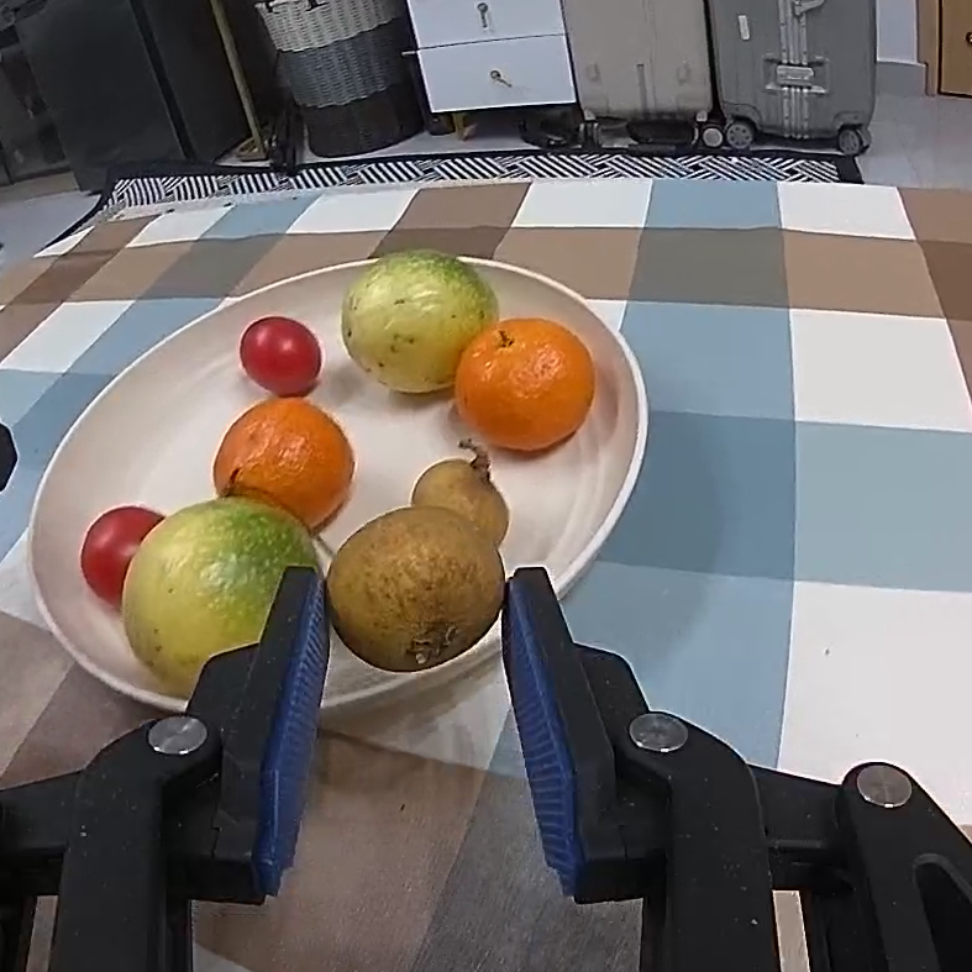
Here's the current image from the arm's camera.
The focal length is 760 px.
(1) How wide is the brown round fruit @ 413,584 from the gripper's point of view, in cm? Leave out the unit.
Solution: 2.8
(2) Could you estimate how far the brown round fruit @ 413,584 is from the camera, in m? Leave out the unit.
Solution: 0.112
